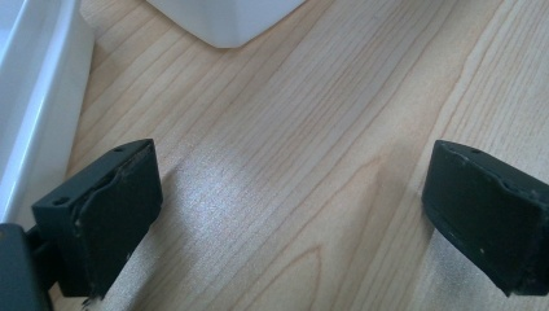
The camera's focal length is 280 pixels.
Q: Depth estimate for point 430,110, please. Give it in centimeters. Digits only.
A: 11.5
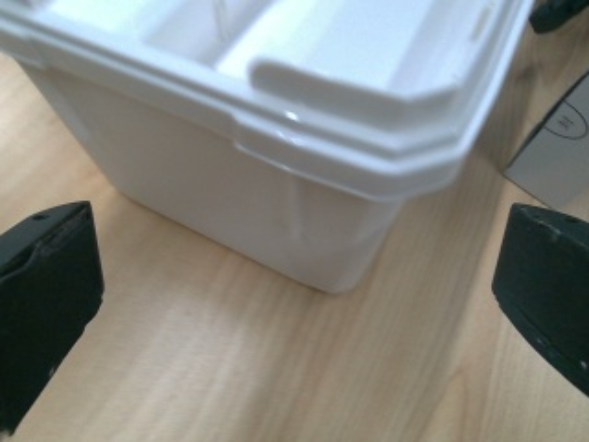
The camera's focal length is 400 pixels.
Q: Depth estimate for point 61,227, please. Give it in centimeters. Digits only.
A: 7.0
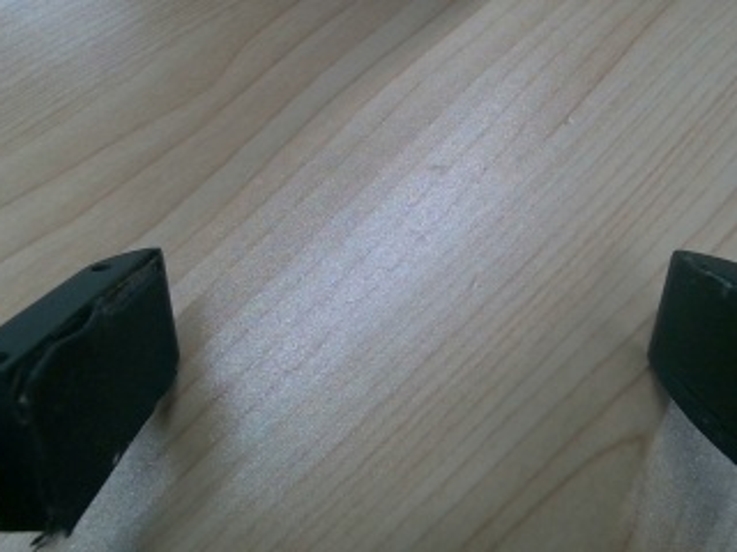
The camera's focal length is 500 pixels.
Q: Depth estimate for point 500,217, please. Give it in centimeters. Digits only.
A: 11.1
